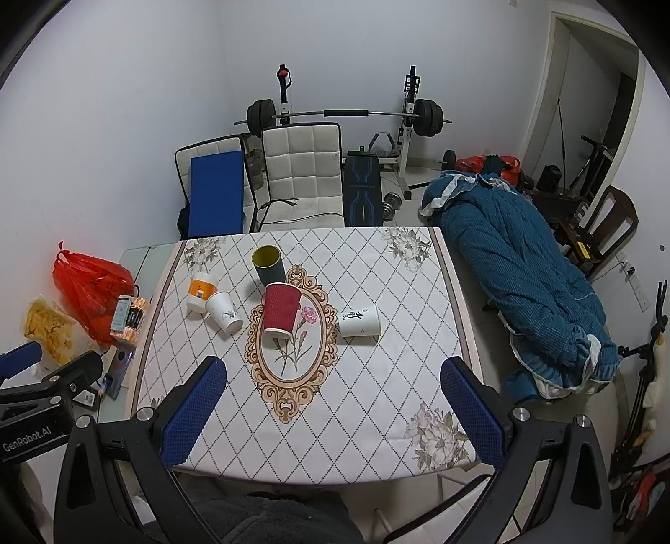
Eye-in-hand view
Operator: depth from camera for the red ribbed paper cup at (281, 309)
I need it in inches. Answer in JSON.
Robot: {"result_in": 21.6}
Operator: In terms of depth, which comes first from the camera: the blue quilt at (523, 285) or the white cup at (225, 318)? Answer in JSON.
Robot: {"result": "white cup"}
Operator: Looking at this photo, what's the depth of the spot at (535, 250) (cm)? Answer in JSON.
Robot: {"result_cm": 112.6}
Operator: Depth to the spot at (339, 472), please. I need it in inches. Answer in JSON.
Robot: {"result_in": 15.9}
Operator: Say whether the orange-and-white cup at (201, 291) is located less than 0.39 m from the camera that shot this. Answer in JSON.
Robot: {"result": false}
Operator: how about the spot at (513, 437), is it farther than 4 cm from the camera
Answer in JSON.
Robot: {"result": true}
